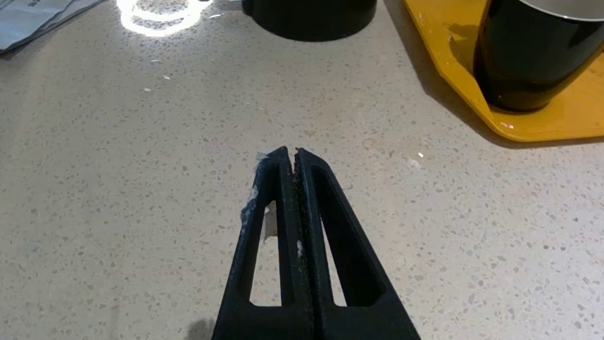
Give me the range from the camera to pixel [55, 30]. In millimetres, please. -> Roughly 443 millimetres
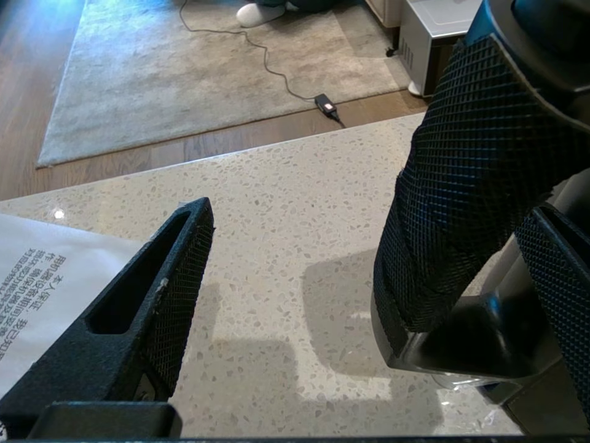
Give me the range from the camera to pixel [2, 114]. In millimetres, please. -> Roughly 1937 millimetres
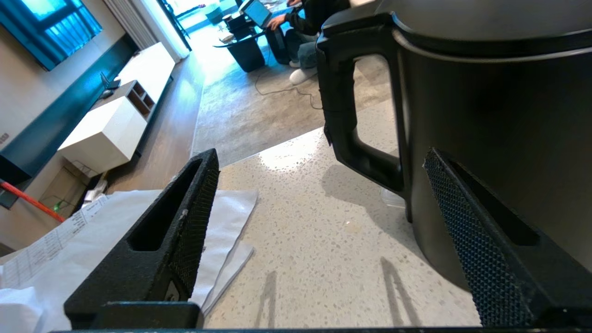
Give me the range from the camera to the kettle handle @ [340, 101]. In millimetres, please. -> Roughly 210 millimetres
